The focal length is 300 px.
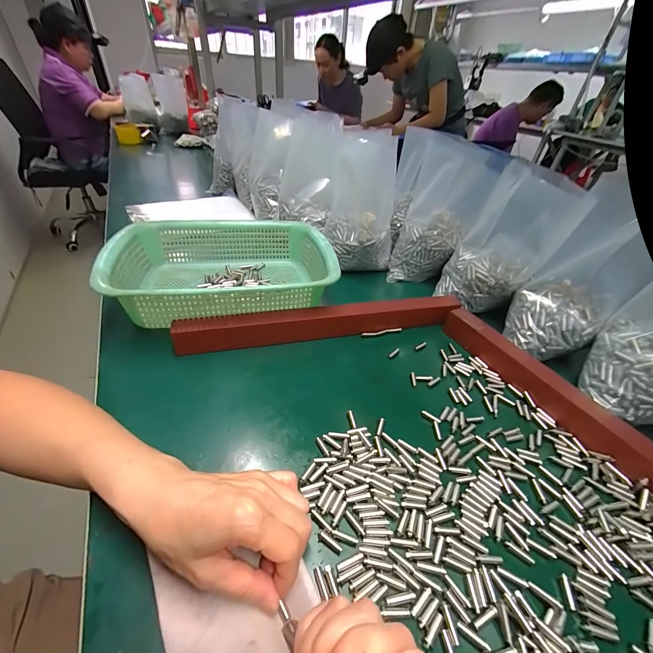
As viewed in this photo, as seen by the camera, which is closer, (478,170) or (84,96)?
(478,170)

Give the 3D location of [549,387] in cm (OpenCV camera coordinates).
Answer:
(25.7, 7.1, 34.7)

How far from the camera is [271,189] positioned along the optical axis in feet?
2.206

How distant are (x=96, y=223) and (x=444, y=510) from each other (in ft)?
8.864

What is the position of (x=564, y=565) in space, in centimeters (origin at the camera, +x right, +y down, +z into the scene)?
(18.3, 18.4, 23.1)

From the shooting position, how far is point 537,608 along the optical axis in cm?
21.0

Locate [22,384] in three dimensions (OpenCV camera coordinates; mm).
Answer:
(-273, 53, 270)

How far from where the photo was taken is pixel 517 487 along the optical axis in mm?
274

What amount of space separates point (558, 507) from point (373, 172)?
536mm

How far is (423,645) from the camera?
19.0 cm

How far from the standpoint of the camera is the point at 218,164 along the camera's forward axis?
816 millimetres

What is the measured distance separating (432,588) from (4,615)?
398mm

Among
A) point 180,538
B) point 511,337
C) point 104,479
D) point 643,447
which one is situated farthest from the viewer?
point 511,337

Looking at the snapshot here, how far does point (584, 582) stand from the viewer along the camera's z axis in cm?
22.3

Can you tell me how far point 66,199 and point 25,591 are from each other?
7.833 ft

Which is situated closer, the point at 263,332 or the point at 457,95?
the point at 263,332

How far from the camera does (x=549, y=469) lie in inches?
11.50

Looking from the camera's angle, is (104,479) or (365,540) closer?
(104,479)

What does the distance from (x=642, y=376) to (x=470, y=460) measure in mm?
202

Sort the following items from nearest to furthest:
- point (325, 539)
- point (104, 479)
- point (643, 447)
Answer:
1. point (104, 479)
2. point (325, 539)
3. point (643, 447)

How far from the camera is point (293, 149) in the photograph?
58.4 cm

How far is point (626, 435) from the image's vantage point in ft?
0.991

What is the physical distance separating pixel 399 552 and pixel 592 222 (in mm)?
399
